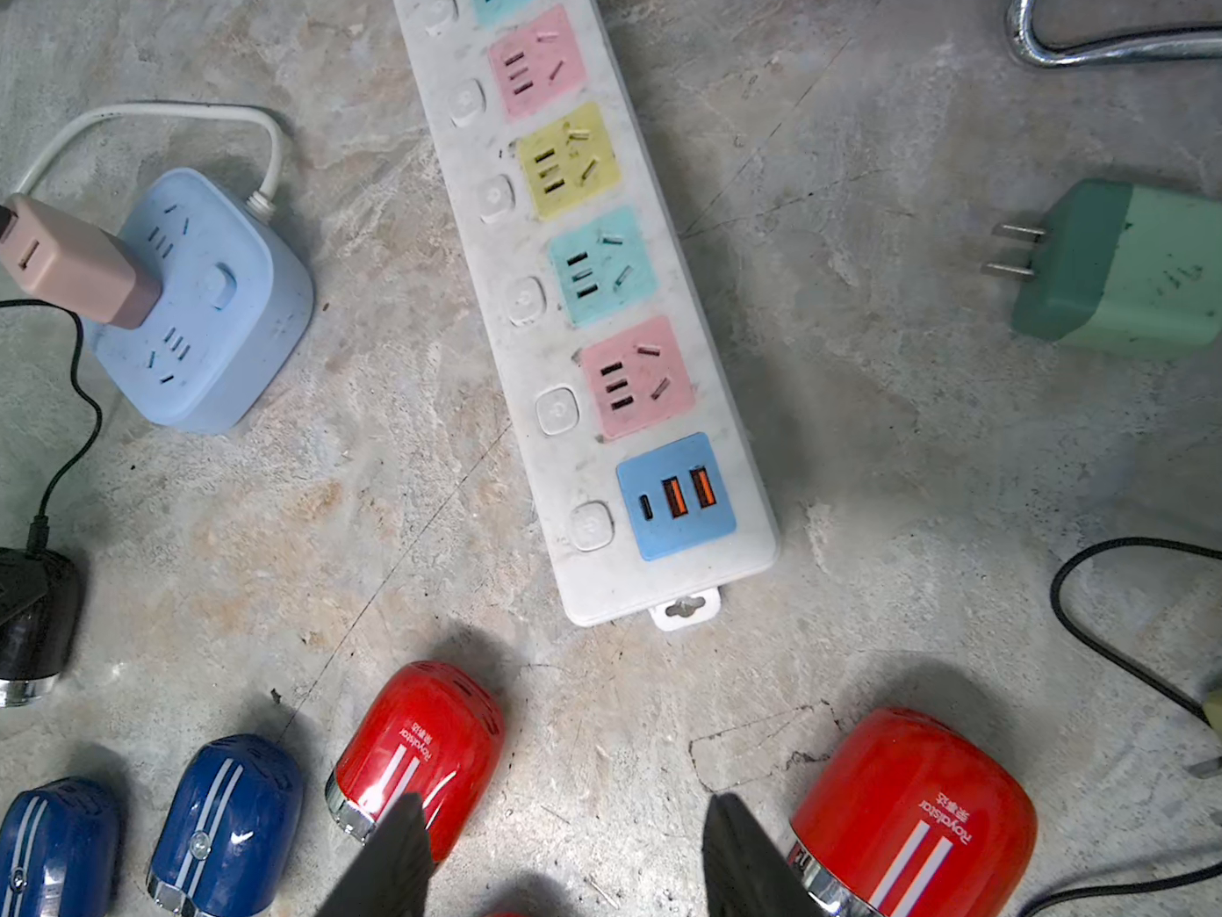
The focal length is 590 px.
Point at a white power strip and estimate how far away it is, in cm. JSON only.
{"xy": [594, 290], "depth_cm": 21.9}
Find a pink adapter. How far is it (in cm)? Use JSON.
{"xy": [72, 262], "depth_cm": 23.8}
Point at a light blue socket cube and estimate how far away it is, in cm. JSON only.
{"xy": [219, 309], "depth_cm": 26.3}
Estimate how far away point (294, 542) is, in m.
0.277
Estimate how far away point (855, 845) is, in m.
0.180
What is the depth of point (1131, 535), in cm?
19.4
